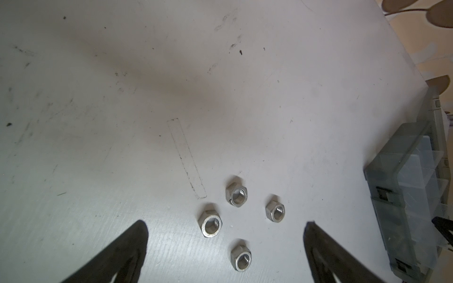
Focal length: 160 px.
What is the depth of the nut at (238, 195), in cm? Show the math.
Physical span ≈ 2.8 cm
Opposite edges: (226, 189), (246, 200)
Span in pixels = √((246 - 226)² + (200 - 189)²) = 23 px
Distance from the camera = focal length × physical span / span in pixels = 160 × 2.8 / 23 = 19.5 cm
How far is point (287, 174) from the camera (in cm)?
23.9
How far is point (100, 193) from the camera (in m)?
0.14
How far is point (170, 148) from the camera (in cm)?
16.7
